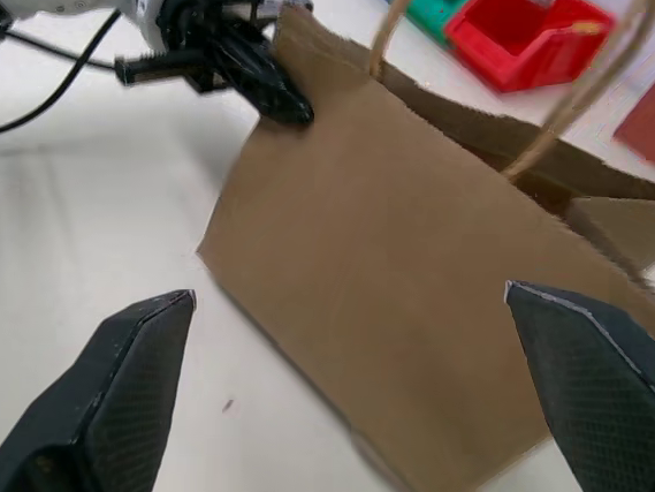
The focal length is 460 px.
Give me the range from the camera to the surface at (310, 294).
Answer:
9.3 in or so.
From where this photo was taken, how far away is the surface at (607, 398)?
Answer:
Looks like 2.8 in.
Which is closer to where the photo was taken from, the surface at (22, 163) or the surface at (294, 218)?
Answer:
Looks like the surface at (294, 218).
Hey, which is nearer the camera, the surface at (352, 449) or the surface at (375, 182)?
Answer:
The surface at (375, 182), by the look of it.
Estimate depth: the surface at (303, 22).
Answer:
Approximately 8.8 in.
